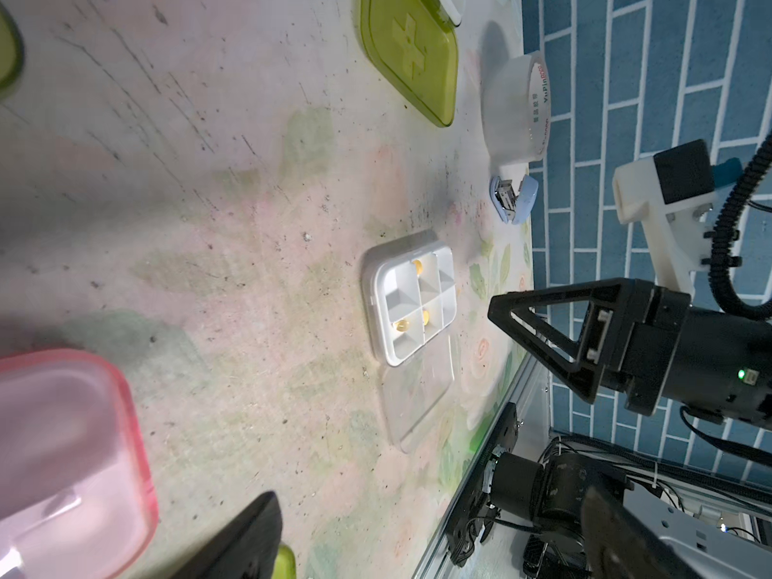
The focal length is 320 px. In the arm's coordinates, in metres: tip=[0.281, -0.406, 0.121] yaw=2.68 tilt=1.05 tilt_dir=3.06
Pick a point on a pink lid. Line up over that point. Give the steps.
Pink lid: at (67, 495)
Going straight down, the gripper lands at: (240, 411)
Offset right in the picture ≈ -0.057 m
Offset up in the picture ≈ 0.003 m
Picture right, in the arm's axes = (cos(yaw), sin(yaw)) = (cos(2.68), sin(2.68)) = (-0.895, 0.445)
Picture up, in the arm's axes = (-sin(yaw), cos(yaw)) = (-0.445, -0.895)
Move = offset right × picture right + offset up × picture up = -0.057 × (-0.895, 0.445) + 0.003 × (-0.445, -0.895) = (0.050, -0.028) m
Target = tip + move = (0.281, -0.406) + (0.050, -0.028) = (0.331, -0.434) m
Distance to move = √(0.050² + (-0.028)²) = 0.057 m
Lined up already (within 0.02 m)? 0.057 ≥ 0.02, so no
